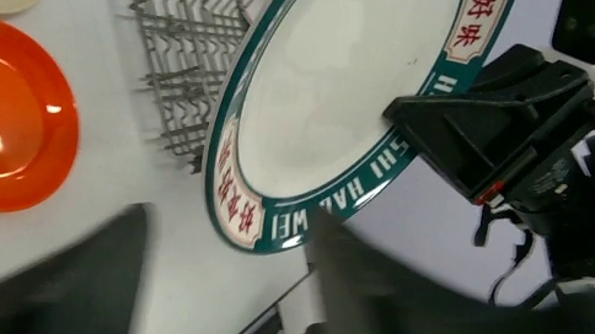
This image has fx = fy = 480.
The side offset from the fingertips to the white teal-rimmed plate near column 394, row 7 works out to 7.5 cm right.
Looking through the camera, the white teal-rimmed plate near column 394, row 7 is about 23.1 cm away.
